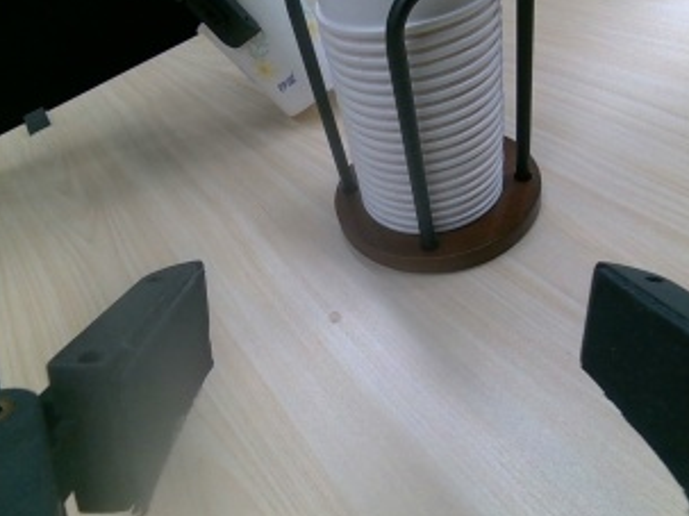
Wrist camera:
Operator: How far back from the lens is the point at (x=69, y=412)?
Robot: 6.7 cm
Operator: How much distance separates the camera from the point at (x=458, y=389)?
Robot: 19.4 cm
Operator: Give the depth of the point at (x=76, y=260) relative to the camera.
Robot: 30.9 cm
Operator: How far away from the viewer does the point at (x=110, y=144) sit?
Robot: 40.0 cm
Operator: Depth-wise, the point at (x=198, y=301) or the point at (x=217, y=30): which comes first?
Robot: The point at (x=198, y=301)
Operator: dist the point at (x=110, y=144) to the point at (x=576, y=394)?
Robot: 37.9 cm
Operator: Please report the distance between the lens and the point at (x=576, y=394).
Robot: 18.1 cm
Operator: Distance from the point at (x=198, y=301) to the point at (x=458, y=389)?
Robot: 13.1 cm
